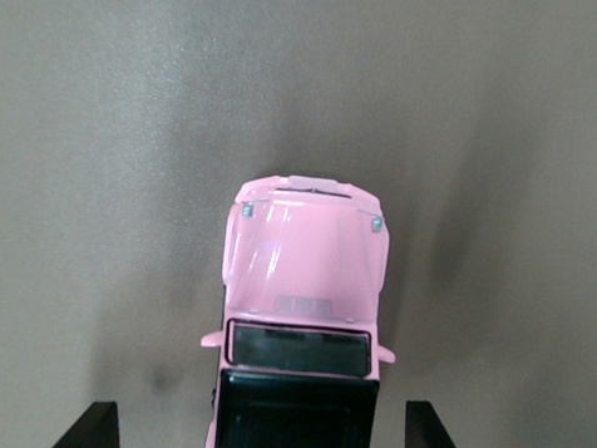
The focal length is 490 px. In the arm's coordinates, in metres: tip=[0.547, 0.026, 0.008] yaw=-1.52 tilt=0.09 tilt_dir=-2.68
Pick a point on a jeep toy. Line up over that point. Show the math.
Jeep toy: at (301, 353)
Spot straight below the gripper: (263, 410)
Gap right in the image ≈ 0.013 m
Gap up in the image ≈ 0.032 m
Image right, in the arm's axes = (cos(yaw), sin(yaw)) = (cos(-1.52), sin(-1.52)) = (0.051, -0.999)
Image up, in the arm's axes = (-sin(yaw), cos(yaw)) = (0.999, 0.051)
Move = gap right * image right + gap up * image up = 0.013 * (0.051, -0.999) + 0.032 * (0.999, 0.051) = (0.033, -0.011) m
New position = tip + move = (0.547, 0.026) + (0.033, -0.011) = (0.580, 0.015) m
Distance to move = sqrt(0.033^2 + (-0.011)^2) = 0.035 m
Lined up before moving (within 0.02 m)? 0.035 >= 0.02, so no
